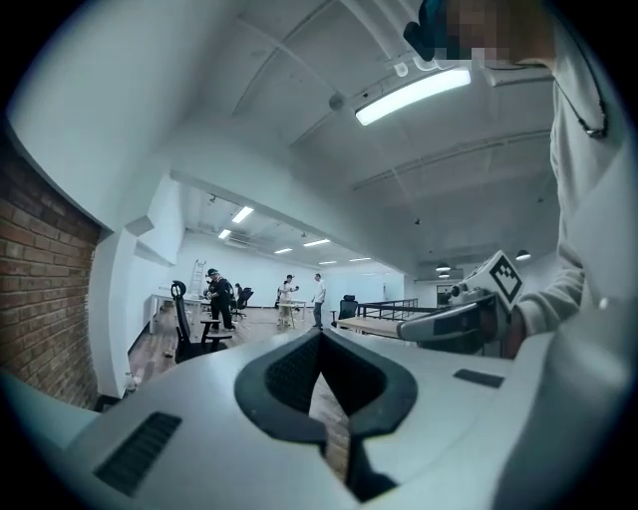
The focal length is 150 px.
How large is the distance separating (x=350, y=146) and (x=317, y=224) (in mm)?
1490

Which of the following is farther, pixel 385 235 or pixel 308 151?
pixel 385 235

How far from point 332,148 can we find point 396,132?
43.35 inches

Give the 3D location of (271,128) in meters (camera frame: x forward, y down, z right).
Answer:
(1.792, -1.855, -0.686)

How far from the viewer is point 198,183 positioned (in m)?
1.277

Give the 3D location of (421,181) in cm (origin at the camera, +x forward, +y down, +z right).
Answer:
(276.2, -161.0, 226.7)

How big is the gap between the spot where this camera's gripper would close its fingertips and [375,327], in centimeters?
236.7

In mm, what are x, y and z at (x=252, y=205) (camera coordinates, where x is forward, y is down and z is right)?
(1744, -610, -815)

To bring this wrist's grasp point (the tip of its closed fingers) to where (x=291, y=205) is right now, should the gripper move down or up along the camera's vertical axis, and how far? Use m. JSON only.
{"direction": "up", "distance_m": 0.738}

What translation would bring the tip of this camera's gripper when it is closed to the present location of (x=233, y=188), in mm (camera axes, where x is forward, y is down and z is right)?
(1359, -785, -944)

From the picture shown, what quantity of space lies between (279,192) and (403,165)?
7.973ft

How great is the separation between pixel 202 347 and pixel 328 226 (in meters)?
2.491

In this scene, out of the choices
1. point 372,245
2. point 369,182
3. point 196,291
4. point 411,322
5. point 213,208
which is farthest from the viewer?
point 196,291

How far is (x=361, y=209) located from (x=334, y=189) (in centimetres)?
101.1

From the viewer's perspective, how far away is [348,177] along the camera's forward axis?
9.771 ft

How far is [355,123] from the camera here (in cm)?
179.6

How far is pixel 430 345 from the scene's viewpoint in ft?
0.494

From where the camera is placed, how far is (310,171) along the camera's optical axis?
2342 millimetres

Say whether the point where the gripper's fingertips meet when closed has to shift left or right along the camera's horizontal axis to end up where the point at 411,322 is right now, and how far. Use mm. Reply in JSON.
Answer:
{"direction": "right", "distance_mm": 106}

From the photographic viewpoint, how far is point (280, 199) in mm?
1910

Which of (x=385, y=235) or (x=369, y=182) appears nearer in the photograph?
(x=369, y=182)

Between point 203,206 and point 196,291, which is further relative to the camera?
point 196,291

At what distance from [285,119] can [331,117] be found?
2.074 feet

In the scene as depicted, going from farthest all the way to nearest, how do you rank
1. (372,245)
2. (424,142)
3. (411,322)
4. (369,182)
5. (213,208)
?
(213,208) → (372,245) → (369,182) → (424,142) → (411,322)

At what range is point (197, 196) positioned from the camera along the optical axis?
138.71 inches

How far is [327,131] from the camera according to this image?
1993 mm

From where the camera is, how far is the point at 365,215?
357.9cm
